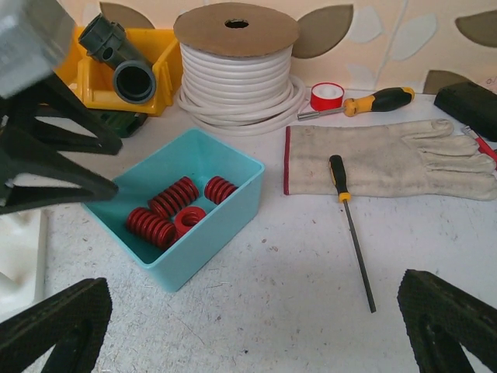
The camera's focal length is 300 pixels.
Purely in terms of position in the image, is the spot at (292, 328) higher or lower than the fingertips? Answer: Lower
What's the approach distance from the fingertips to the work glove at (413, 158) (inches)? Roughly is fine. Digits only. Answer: 11
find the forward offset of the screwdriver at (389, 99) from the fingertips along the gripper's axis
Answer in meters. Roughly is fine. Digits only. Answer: 0.39
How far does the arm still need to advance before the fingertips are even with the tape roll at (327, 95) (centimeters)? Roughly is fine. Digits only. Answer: 41
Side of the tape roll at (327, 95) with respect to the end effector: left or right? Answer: right
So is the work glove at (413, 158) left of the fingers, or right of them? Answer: right
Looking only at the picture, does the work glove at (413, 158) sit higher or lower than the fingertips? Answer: Higher
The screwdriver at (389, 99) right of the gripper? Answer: Yes
